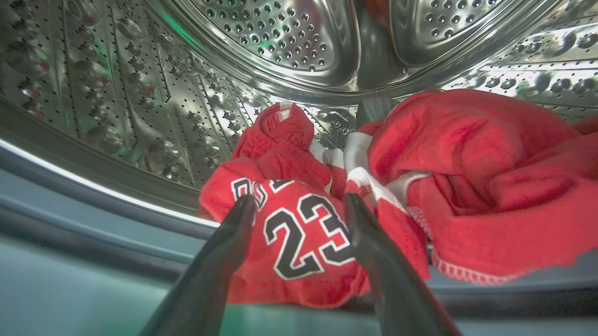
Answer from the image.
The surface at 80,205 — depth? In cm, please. 11.3 cm
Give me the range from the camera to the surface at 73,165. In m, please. 0.118 m
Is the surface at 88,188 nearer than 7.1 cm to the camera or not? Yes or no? no
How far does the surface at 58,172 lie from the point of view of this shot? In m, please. 0.112 m
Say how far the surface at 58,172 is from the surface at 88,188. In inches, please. 0.6 in
